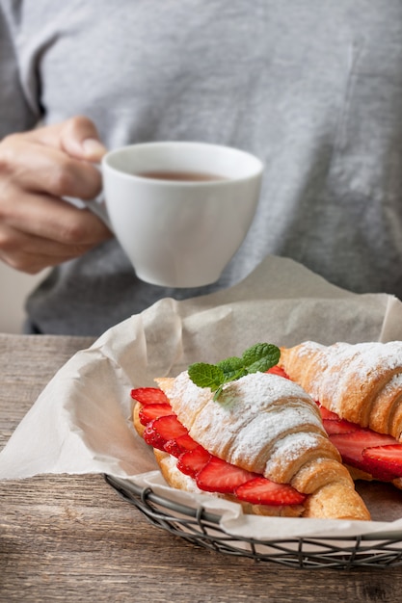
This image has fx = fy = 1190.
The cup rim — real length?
9.6 centimetres.
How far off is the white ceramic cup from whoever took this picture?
66.8 centimetres.
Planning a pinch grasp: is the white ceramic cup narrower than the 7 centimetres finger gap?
No.
